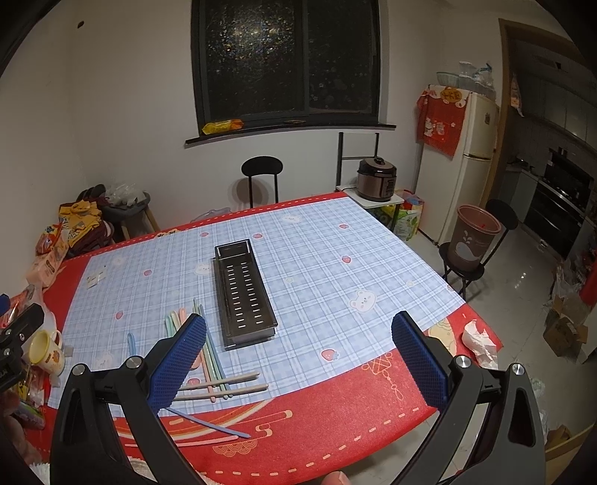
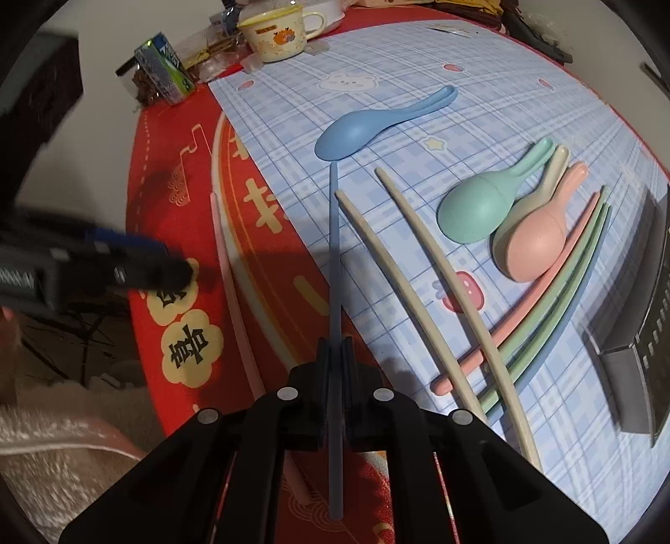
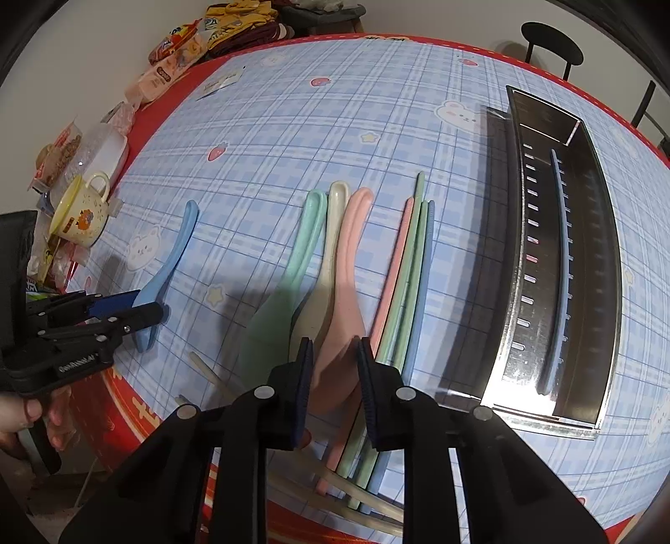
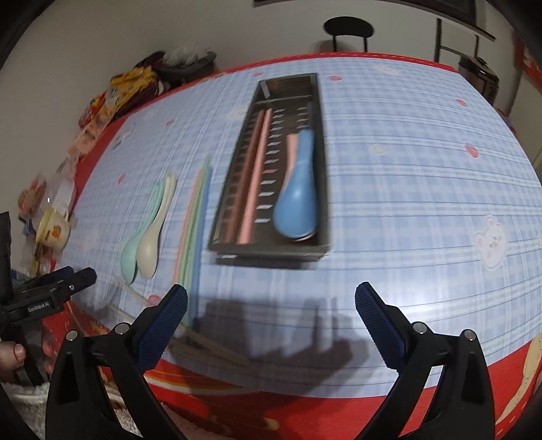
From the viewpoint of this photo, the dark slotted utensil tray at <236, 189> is 0.7 feet away.
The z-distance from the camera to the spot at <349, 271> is 0.5 feet.
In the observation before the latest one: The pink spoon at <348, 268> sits 0.5 feet from the camera.
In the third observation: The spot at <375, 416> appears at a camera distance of 0.2 feet.
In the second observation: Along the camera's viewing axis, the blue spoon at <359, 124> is 0.5 feet out.
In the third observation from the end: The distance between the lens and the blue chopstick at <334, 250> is 0.5 feet.
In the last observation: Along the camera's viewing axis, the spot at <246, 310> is 0.6 feet out.
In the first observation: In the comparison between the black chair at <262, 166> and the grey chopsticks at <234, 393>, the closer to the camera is the grey chopsticks.
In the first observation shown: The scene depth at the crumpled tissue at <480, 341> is 1.1 feet.
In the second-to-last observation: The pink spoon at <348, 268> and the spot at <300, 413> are 0.3 feet apart.
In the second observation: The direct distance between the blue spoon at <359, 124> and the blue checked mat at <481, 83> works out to 0.6 feet.
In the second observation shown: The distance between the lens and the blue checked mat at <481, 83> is 0.6 feet.
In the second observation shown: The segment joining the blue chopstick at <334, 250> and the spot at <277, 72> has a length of 1.0 feet.
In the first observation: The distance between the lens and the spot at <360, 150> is 5.4 feet.
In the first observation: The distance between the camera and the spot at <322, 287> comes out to 1.7 feet.
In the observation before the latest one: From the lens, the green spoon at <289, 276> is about 0.6 feet away.
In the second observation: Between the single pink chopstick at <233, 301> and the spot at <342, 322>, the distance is 0.2 feet.
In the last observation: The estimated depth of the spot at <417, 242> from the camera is 0.5 feet.
